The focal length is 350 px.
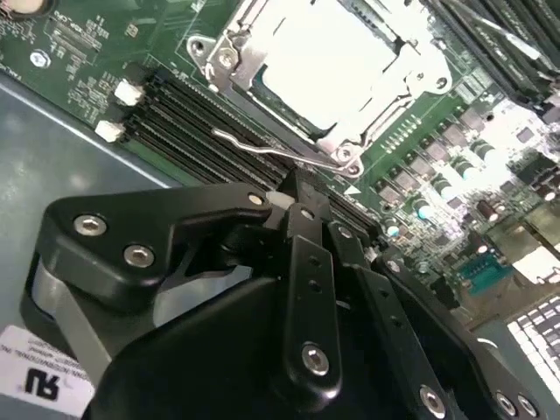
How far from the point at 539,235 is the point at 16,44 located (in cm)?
26.8

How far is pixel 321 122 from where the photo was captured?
0.16 metres

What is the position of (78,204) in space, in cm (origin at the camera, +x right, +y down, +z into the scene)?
(-4.5, -0.1, 7.8)

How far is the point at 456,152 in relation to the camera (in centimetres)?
17.6

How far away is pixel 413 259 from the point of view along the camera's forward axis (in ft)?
0.70

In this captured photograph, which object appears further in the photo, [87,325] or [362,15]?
[362,15]

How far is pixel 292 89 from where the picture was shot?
15.1cm

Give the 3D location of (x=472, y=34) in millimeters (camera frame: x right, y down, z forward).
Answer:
(82, -73, 146)

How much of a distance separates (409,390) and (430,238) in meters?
0.16

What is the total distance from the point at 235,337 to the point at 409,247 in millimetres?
165

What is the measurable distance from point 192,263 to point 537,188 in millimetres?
182

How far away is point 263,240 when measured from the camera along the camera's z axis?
0.12m

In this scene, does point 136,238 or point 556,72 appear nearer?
point 136,238

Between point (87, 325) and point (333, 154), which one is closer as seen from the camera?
point (87, 325)

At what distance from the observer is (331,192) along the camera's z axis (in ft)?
0.60

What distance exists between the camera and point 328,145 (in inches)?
6.59

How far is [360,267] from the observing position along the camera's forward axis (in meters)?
0.11

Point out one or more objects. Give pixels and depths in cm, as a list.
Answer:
- cpu [328, 62]: 14.5 cm
